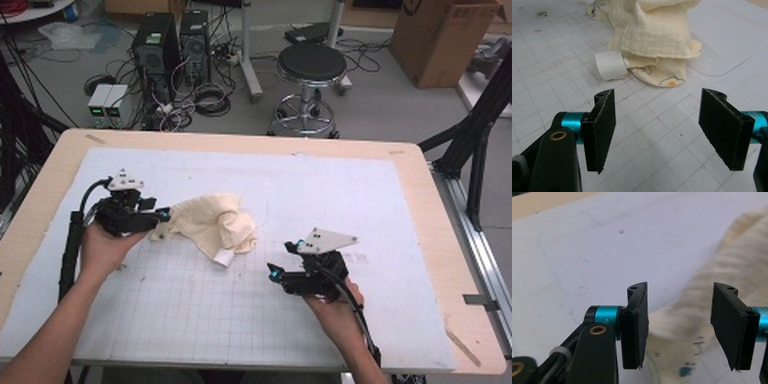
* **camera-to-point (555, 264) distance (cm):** 22.6
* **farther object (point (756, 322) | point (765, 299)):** point (765, 299)
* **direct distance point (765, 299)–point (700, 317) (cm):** 8.5
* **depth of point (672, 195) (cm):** 28.4
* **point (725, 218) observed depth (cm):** 25.1
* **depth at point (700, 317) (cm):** 15.1
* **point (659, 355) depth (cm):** 15.4
